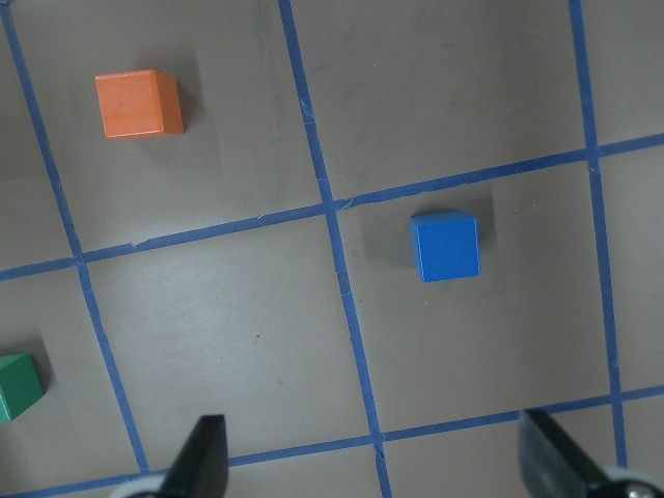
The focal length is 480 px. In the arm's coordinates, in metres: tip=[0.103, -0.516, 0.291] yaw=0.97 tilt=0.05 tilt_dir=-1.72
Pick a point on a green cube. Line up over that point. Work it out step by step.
Green cube: at (22, 391)
Where the gripper would land: (361, 269)
Gap right in the image ≈ -0.329 m
Gap up in the image ≈ -0.112 m
Image right, in the arm's axes = (cos(yaw), sin(yaw)) = (cos(0.97), sin(0.97)) = (0.565, 0.825)
Image up, in the arm's axes = (-sin(yaw), cos(yaw)) = (-0.825, 0.565)
Move = gap right × image right + gap up × image up = -0.329 × (0.565, 0.825) + (-0.112) × (-0.825, 0.565) = (-0.093, -0.335) m
New position = tip + move = (0.103, -0.516) + (-0.093, -0.335) = (0.010, -0.851) m
Length of the move = √((-0.093)² + (-0.335)²) = 0.348 m
Lined up already (within 0.02 m)? 0.348 ≥ 0.02, so no
